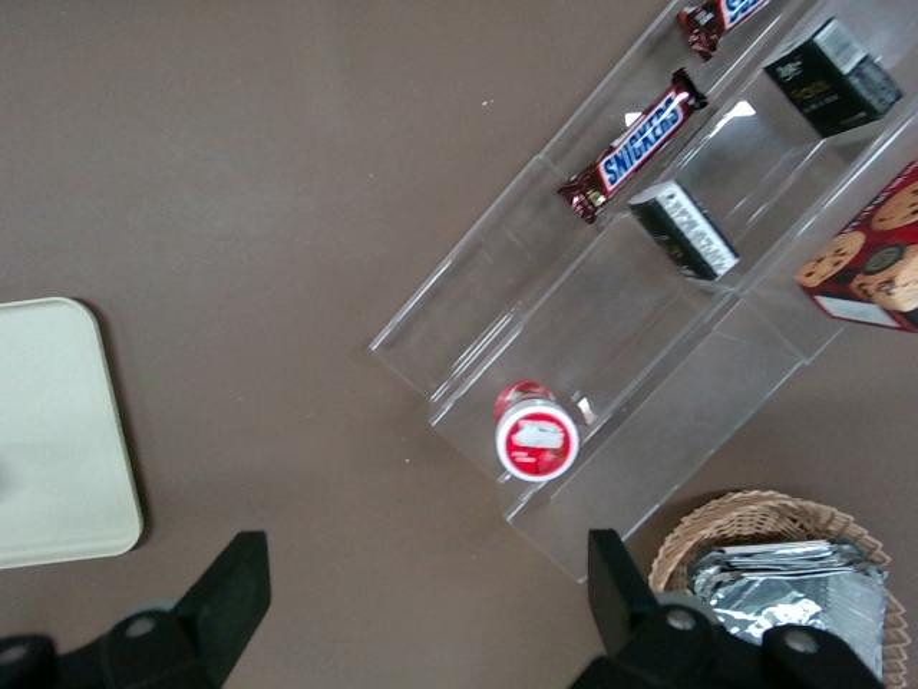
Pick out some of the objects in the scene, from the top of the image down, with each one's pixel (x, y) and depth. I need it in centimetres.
small black box: [829, 76], 36.4 cm
brown candy bar: [587, 191], 47.0 cm
small black box: [669, 214], 37.5 cm
red cookie box: [868, 273], 31.4 cm
clear acrylic tray: [657, 368], 40.2 cm
red white round container: [535, 439], 37.1 cm
white plastic tray: [68, 491], 55.7 cm
wicker basket: [742, 517], 52.4 cm
silver foil package: [832, 587], 49.4 cm

